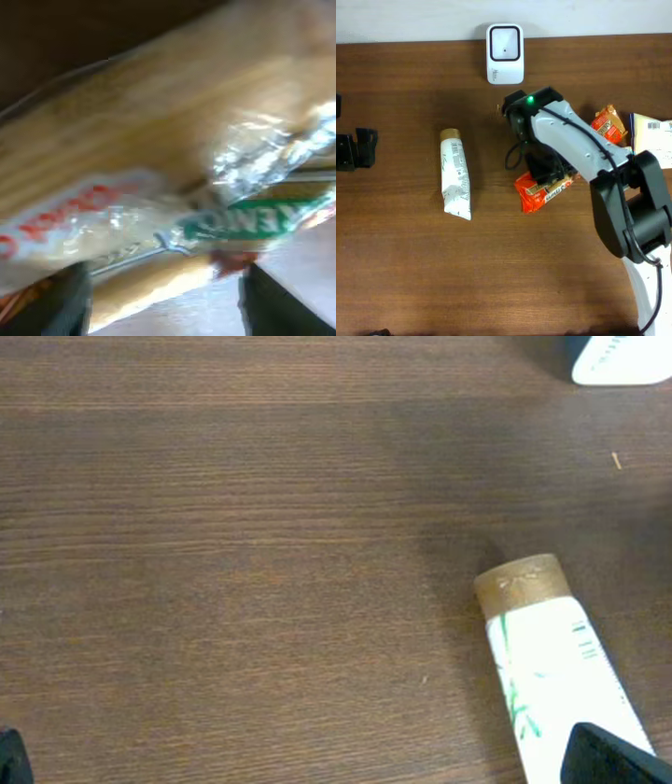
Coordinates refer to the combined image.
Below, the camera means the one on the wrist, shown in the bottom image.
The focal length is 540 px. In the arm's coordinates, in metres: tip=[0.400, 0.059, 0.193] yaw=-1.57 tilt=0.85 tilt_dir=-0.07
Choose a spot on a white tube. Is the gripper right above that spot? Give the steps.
White tube: pixel (548, 679)
Going straight down, the gripper lands at: (264, 775)
Gap right in the picture ~ 0.142 m
Gap up in the picture ~ 0.046 m
Picture right, in the arm's axes = (cos(yaw), sin(yaw)) = (cos(-1.57), sin(-1.57)) = (0.001, -1.000)
Picture up, in the arm's axes = (-sin(yaw), cos(yaw)) = (1.000, 0.001)
Move = gap right * picture right + gap up * picture up = 0.142 * (0.001, -1.000) + 0.046 * (1.000, 0.001) = (0.046, -0.142) m
Target = tip + move = (0.400, 0.059) + (0.046, -0.142) = (0.446, -0.083) m
Distance to move = sqrt(0.046**2 + (-0.142)**2) = 0.149 m
Lined up (within 0.02 m)? 0.149 >= 0.02, so no
